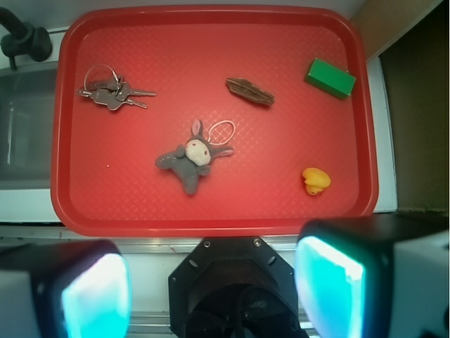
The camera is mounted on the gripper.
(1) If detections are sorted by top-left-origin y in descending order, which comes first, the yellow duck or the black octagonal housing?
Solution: the black octagonal housing
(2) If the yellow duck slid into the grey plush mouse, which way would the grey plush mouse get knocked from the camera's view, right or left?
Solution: left
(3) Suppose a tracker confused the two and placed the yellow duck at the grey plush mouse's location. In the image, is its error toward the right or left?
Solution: left
